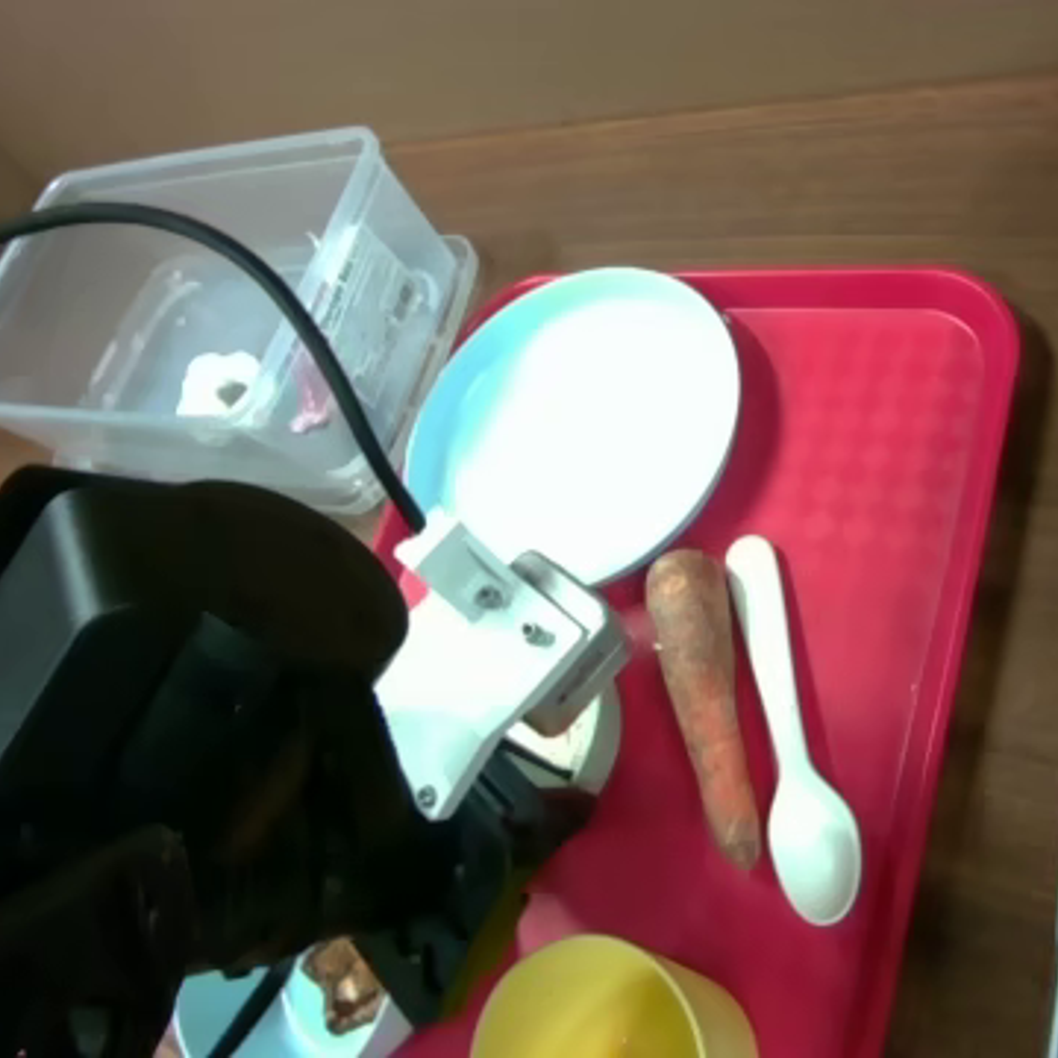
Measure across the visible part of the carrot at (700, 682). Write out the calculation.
Real size ≈ 12.3 cm
Edges: (679, 550), (731, 863)
Size in pixels = √((731 - 679)² + (863 - 550)²) = 317 px
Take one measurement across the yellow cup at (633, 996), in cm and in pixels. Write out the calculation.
Real size ≈ 7.9 cm
Edges: (492, 996), (727, 996)
Size in pixels = 727 - 492 = 235 px
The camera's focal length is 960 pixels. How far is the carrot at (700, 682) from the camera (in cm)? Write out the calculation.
Depth = focal length × real size / size in pixels = 960 × 12.3 / 317 = 37.2 cm
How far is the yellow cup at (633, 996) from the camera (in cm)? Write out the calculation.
Depth = focal length × real size / size in pixels = 960 × 7.9 / 235 = 32.3 cm
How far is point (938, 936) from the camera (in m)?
0.328
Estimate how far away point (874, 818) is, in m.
0.350
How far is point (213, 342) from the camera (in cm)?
65.8
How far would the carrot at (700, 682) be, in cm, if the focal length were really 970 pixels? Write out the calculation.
Depth = focal length × real size / size in pixels = 970 × 12.3 / 317 = 37.6 cm
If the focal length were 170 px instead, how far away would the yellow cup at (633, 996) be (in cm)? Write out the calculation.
Depth = focal length × real size / size in pixels = 170 × 7.9 / 235 = 5.7 cm
